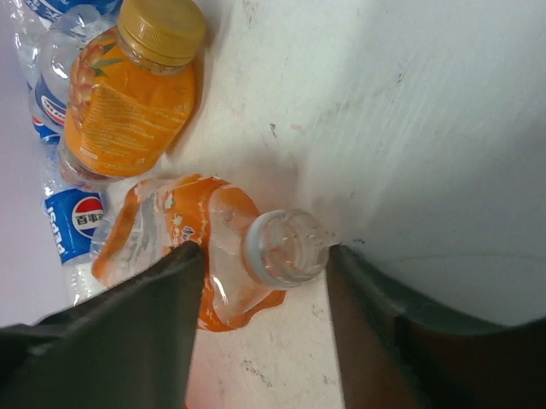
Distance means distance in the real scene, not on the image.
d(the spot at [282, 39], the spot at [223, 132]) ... 0.067 m.
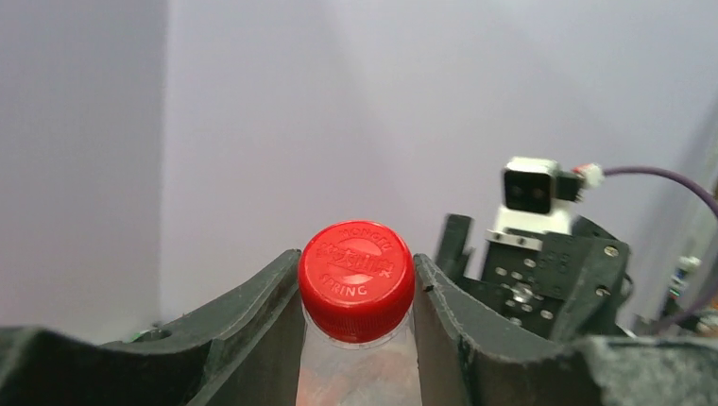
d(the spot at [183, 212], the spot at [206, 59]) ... 0.338 m.
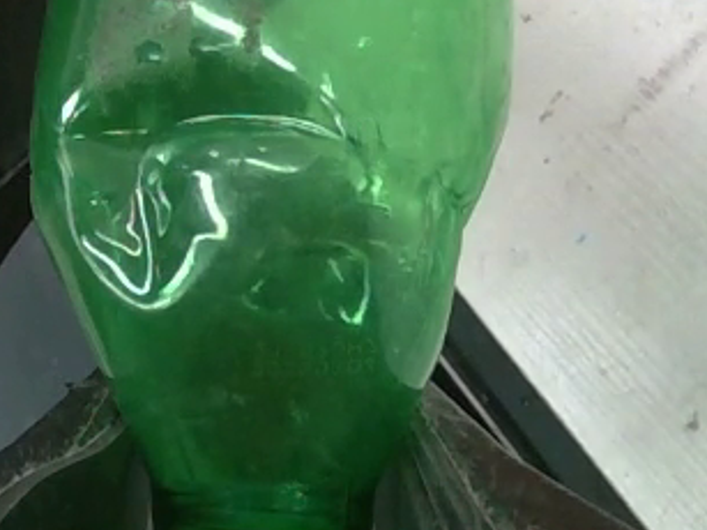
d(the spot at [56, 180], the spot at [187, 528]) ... 0.040 m.
